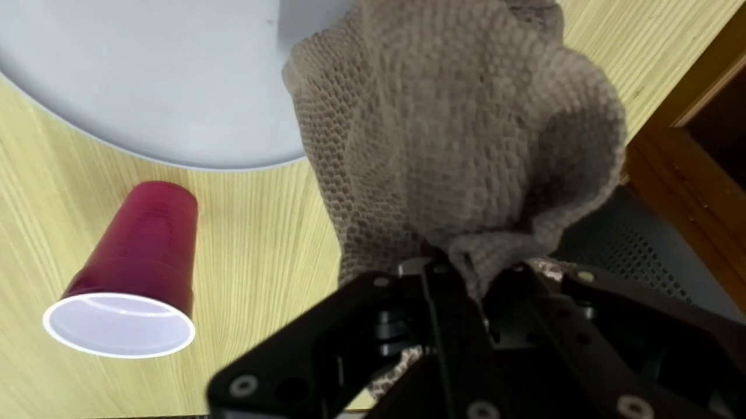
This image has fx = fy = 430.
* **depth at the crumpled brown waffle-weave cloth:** 0.131 meters
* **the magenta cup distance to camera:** 0.299 meters
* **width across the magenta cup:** 0.086 meters
